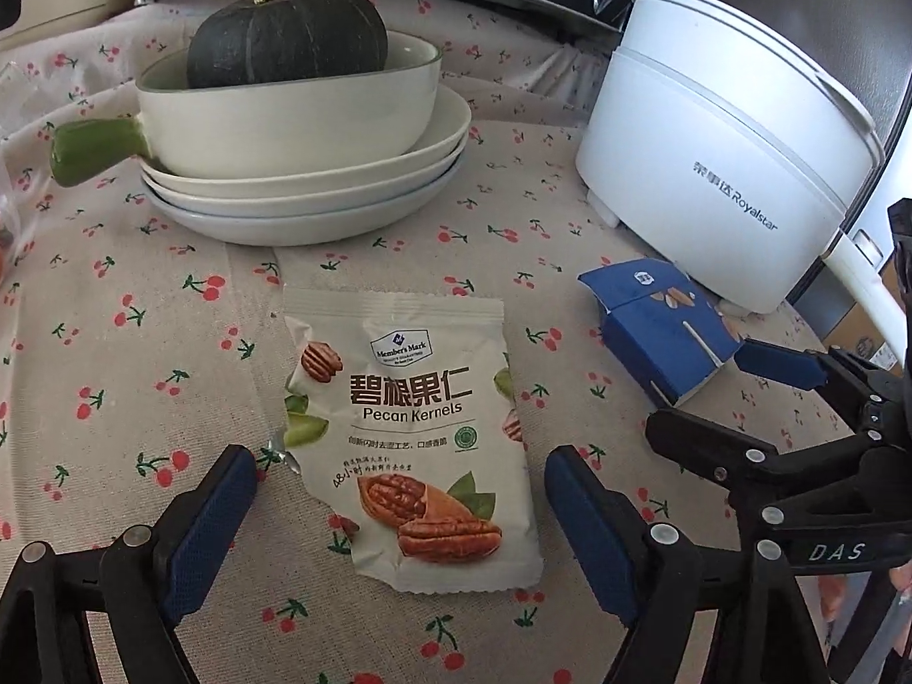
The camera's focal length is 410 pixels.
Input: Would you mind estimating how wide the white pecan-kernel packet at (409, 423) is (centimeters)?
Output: 7.1 cm
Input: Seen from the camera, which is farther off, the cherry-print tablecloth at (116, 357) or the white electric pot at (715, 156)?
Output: the white electric pot
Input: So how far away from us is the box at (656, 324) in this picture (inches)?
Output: 6.0 in
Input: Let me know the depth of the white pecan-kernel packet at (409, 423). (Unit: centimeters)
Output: 12.3 cm
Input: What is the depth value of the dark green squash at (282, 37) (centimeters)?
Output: 12.5 cm
